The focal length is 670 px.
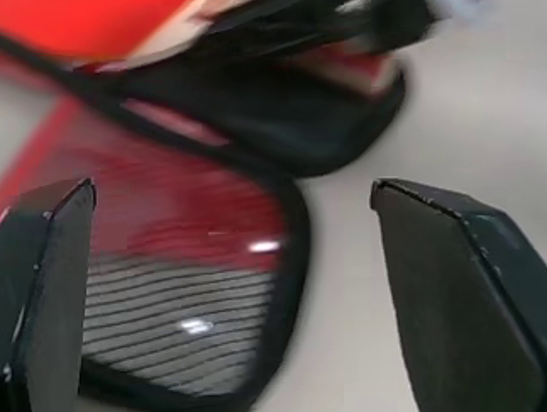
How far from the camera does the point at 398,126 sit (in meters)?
0.287

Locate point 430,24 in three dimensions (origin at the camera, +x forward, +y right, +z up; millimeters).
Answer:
(254, 58, 68)

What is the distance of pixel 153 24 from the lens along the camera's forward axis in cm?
31.5

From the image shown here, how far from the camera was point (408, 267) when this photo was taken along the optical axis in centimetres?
9.8

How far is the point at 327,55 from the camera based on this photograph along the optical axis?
0.294 m

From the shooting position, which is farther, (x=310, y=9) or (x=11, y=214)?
(x=310, y=9)

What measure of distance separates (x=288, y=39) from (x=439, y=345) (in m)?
0.207

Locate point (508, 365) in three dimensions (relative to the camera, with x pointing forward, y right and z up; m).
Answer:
(0.071, 0.023, -0.016)

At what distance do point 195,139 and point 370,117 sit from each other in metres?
0.075

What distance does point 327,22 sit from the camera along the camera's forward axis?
0.866 feet

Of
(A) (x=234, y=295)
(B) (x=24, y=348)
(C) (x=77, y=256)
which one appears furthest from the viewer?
(A) (x=234, y=295)

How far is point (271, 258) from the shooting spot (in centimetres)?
22.8

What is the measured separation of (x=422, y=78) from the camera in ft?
1.020

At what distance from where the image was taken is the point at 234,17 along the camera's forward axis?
0.277 m

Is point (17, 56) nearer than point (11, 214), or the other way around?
point (11, 214)

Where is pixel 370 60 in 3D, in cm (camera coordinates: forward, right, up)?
(29.2, 4.1, 6.3)

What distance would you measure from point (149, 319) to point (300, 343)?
0.151 feet

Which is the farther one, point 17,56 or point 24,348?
point 17,56

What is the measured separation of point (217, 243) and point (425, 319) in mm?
143

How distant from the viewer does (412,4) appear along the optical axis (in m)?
0.249

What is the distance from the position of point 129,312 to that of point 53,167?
72 mm

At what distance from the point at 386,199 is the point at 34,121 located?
0.195 meters

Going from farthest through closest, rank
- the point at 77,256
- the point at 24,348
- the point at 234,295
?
the point at 234,295, the point at 77,256, the point at 24,348
